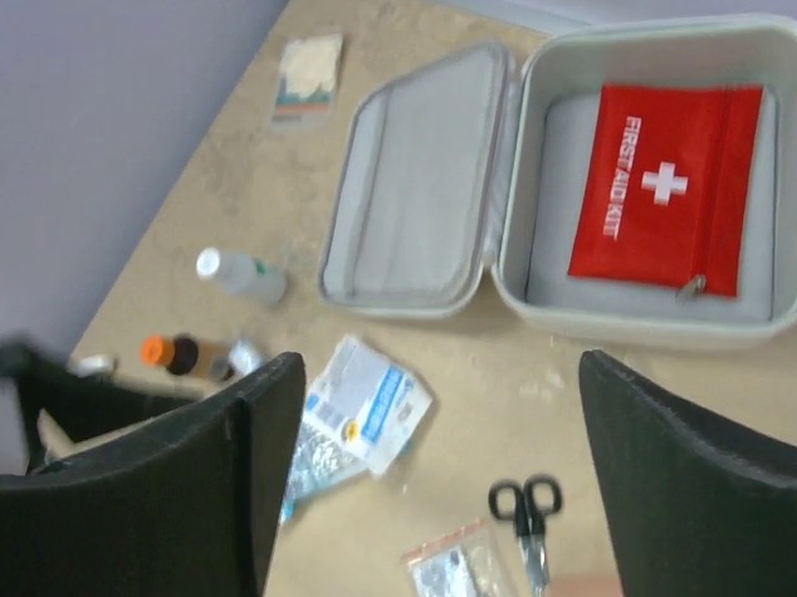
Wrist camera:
**Question:** How far must the fingertips go to be at the kit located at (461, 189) (m)? Use a full sentence.
**Answer:** The distance from the fingertips to the kit is 0.336 metres.

